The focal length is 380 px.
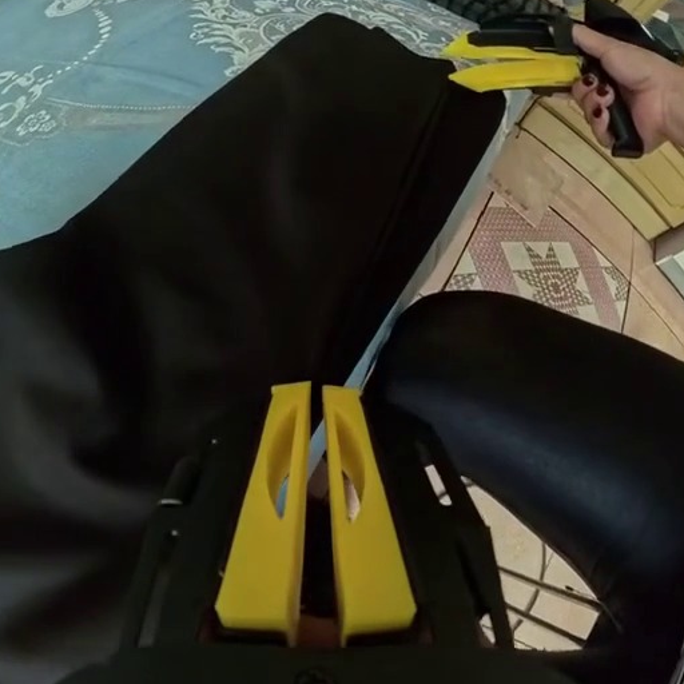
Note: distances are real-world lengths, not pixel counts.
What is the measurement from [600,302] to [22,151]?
232.4cm

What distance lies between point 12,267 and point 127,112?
339mm

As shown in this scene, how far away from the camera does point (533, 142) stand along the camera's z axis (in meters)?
2.023

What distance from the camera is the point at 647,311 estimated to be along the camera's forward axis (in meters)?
1.920

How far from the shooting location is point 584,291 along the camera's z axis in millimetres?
1769

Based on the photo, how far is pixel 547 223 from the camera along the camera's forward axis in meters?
1.822

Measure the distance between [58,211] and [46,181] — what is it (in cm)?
6.9

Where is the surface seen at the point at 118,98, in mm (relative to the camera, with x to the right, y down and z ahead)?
(-329, -391, 455)

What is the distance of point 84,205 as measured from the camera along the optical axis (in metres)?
0.385

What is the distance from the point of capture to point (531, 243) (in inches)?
68.01

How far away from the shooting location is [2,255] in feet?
0.792

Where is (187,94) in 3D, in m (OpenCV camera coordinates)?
(-0.221, -0.384, 0.480)

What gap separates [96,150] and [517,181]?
1.998m

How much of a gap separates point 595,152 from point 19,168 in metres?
2.702

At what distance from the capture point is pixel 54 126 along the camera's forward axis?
41.6 cm

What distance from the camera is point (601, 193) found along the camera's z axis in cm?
211.4

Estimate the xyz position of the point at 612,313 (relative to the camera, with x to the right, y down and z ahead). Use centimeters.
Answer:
(150.0, -21.3, 180.3)
